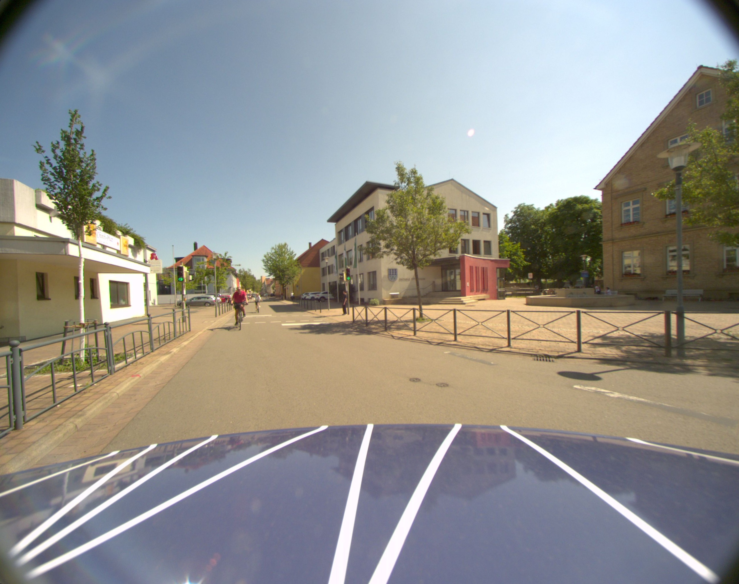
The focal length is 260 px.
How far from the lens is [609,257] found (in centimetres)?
2215

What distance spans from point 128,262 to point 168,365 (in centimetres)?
833

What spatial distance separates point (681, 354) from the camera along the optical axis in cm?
561

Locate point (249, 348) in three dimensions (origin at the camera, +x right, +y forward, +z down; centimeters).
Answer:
(-368, 786, 164)

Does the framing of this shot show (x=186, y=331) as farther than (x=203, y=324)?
No

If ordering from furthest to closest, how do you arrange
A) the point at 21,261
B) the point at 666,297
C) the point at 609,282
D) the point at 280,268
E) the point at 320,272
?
the point at 320,272 → the point at 280,268 → the point at 609,282 → the point at 666,297 → the point at 21,261

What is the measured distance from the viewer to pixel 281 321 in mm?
14906

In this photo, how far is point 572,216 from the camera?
35110mm

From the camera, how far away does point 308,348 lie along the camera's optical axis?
311 inches

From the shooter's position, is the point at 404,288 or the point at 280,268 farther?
the point at 280,268

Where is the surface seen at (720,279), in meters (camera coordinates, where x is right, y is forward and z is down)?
(22.76, 16.89, -0.99)

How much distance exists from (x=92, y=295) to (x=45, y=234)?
169 inches

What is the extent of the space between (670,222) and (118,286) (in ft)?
123

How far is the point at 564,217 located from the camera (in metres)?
35.7

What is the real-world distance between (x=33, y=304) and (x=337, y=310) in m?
15.8

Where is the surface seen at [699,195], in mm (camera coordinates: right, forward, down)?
(9364, 7386, -2830)

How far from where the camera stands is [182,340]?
30.0 feet

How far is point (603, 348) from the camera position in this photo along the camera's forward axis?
7185 mm

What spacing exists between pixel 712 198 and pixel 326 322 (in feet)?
49.4

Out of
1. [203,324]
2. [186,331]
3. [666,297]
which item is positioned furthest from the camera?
[666,297]

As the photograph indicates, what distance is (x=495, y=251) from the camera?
31.2 meters

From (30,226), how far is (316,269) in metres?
48.9

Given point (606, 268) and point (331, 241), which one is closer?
point (606, 268)
